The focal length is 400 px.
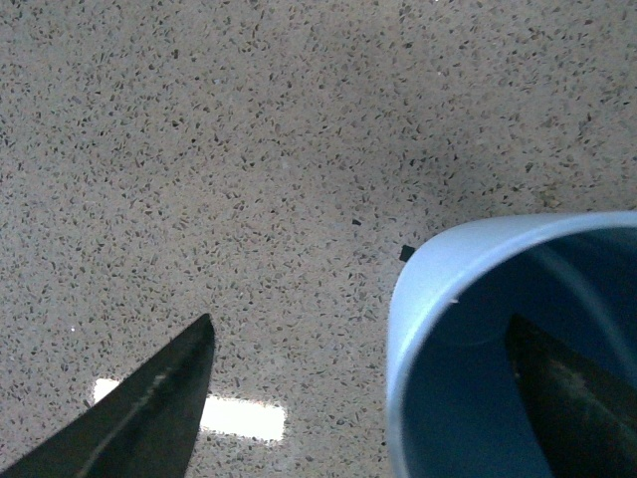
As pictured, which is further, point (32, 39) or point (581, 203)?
point (32, 39)

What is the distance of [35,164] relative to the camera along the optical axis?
0.624 ft

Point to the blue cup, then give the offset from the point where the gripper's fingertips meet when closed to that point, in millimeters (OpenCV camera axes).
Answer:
[418, 330], offset (8, -7, -36)

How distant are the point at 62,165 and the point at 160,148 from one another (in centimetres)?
5.1

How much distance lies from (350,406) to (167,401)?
122mm

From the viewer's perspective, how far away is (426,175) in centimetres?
17.0

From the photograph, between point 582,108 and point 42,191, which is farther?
point 42,191

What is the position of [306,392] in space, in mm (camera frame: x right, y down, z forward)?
(-6, 68, 182)

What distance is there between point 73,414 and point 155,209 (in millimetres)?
112

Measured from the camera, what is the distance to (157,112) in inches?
7.15

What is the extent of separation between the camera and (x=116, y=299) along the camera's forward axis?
0.622 ft

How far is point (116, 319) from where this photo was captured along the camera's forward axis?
0.190 m

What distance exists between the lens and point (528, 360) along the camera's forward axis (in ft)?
0.292

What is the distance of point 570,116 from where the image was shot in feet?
0.531

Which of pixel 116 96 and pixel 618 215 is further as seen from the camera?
pixel 116 96

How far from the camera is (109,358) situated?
0.192 m

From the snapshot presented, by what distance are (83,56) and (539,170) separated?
0.212m

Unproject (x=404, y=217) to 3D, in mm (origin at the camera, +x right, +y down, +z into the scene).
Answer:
(37, -12, 172)
